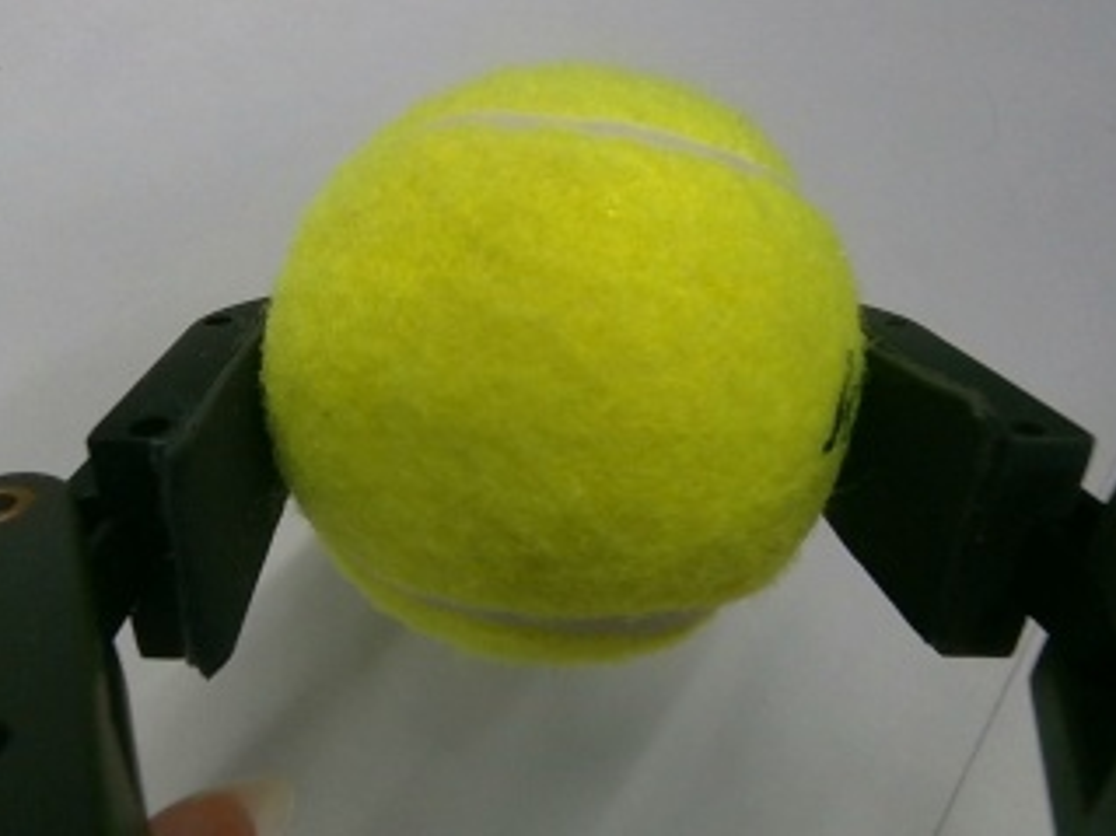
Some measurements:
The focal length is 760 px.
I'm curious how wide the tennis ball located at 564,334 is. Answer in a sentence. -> To fit around the tennis ball located at 564,334, the fingers should spread 0.07 meters.
